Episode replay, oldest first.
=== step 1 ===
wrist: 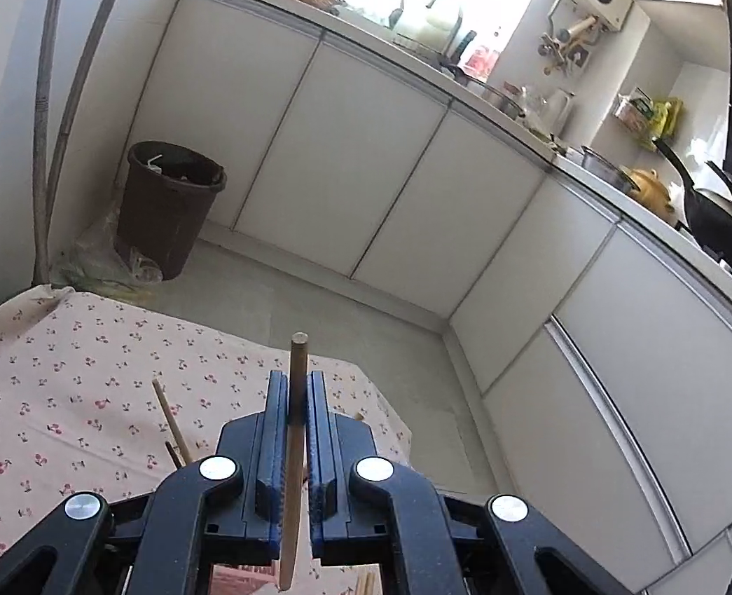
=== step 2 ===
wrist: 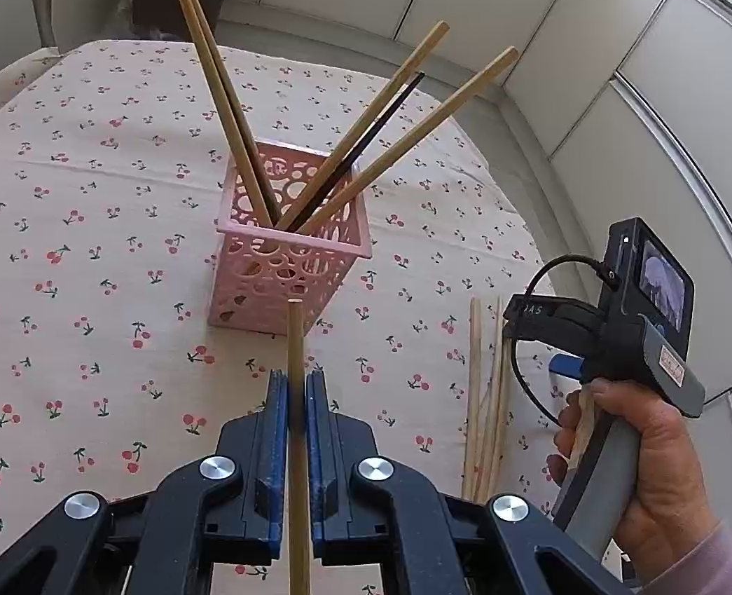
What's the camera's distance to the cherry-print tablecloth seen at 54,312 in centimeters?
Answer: 22.2
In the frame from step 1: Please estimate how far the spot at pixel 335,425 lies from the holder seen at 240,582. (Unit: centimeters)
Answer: 28.2
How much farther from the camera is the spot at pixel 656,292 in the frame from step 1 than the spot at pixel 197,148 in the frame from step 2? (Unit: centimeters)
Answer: 45.8
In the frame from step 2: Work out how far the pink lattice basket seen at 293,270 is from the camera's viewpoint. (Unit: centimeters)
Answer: 22.3
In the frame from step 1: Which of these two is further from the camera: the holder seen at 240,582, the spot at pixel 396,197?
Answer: spot at pixel 396,197
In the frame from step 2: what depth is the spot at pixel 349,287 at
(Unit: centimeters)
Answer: 33.1
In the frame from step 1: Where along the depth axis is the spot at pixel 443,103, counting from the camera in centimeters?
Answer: 111.8
